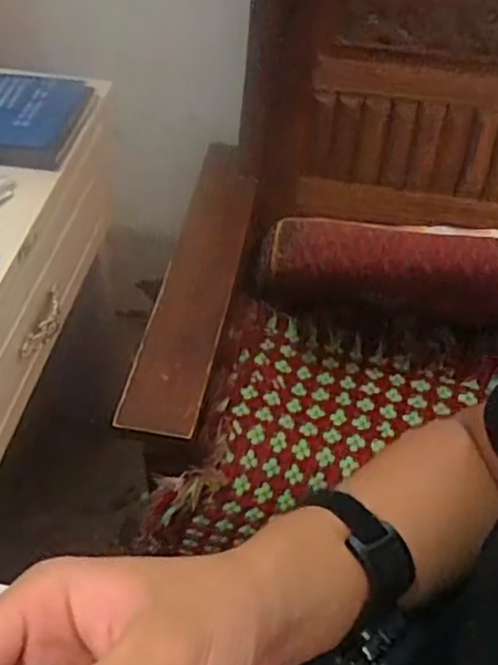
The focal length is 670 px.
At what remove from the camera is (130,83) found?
1.360 m

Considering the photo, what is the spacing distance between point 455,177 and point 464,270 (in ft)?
1.583

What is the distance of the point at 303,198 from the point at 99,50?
0.485 meters

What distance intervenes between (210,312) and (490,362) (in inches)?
16.90

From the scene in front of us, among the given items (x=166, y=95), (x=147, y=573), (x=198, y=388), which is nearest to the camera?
(x=147, y=573)

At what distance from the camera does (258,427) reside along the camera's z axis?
92.5cm

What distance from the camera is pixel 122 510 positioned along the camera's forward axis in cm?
127.3

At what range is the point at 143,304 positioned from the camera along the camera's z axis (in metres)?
1.436

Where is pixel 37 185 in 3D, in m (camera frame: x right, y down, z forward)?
(-0.243, -0.168, 0.767)

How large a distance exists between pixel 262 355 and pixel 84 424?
1.647ft

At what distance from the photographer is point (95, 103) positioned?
0.849 metres

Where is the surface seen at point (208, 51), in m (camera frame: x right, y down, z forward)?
(-0.077, -0.525, 1.275)

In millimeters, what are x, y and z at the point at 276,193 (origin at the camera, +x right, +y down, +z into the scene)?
(44, -231, 1128)

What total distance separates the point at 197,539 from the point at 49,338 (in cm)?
37.7

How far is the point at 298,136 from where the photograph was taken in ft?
3.509

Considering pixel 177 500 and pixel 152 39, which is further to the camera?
pixel 152 39

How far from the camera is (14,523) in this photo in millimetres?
1193

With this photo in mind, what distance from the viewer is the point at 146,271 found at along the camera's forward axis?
1.397 metres

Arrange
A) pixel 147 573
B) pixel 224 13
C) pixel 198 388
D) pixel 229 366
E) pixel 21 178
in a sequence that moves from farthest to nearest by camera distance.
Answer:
pixel 224 13, pixel 229 366, pixel 198 388, pixel 21 178, pixel 147 573

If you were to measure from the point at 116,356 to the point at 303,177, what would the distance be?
0.562m

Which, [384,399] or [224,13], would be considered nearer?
[384,399]

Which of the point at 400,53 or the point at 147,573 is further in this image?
the point at 400,53

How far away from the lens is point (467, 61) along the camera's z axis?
0.995 metres
